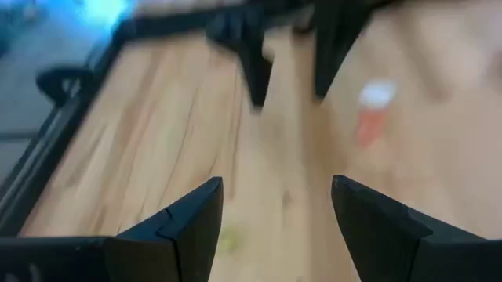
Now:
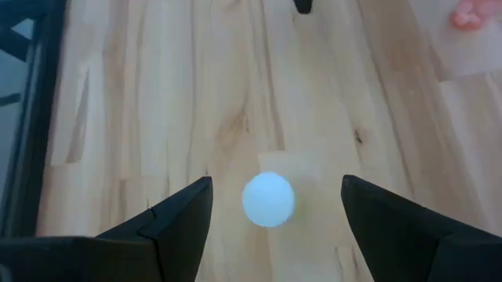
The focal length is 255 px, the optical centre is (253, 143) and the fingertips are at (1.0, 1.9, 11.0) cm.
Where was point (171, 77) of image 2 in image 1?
[167, 138]
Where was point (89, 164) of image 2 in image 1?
[83, 190]
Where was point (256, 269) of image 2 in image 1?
out of view
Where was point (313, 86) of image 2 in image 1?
[262, 162]
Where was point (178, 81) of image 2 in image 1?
[171, 142]
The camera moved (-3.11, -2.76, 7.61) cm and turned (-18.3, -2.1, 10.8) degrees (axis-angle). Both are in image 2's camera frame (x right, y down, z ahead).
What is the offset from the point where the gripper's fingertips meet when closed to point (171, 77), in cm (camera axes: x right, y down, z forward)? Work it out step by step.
Match in image 1: (167, 138)
Lens distortion: small
Without the rotation = (167, 138) rotated by (18.3, 2.1, -10.8) degrees = (166, 71)
Parallax in y = 71 − 77 = -6 px, too small to triangulate
Estimated depth ≈ 24.1 cm
Right of the camera = (x − centre x) × depth ÷ focal length = (171 − 253) × 24.1 ÷ 255 = -7.7 cm
Down from the camera = (y − centre y) × depth ÷ focal length = (77 − 143) × 24.1 ÷ 255 = -6.2 cm
From the fingertips = (right, down, depth) − fingertips = (-7.7, -6.2, 24.1) − (1.0, 1.9, 11.0) = (-8.7, -8.1, 13.1) cm
Is that point where the fingertips would close? no
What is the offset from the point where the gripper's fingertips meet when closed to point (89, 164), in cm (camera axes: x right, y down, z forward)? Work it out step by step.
Match in image 1: (83, 190)
Lens distortion: small
Without the rotation = (83, 190) rotated by (18.3, 2.1, -10.8) degrees = (104, 137)
Parallax in y = 137 − 164 = -27 px
Pixels from centre = 137 − 143 = -6 px
Depth = (focal length × move down − pixels from centre × move ahead) ÷ parallax = (255 × (-2.76) − (-6) × 7.61) ÷ (-27) = (-703.8 − (-45.66)) ÷ (-27) = -658.14 ÷ (-27) = 24.4 cm
Right of the camera ≈ -15.9 cm
Down from the camera ≈ 2.1 cm
From the fingertips = (right, down, depth) − fingertips = (-15.9, 2.1, 24.4) − (1.0, 1.9, 11.0) = (-16.9, 0.2, 13.4) cm
Is that point where the fingertips would close? no
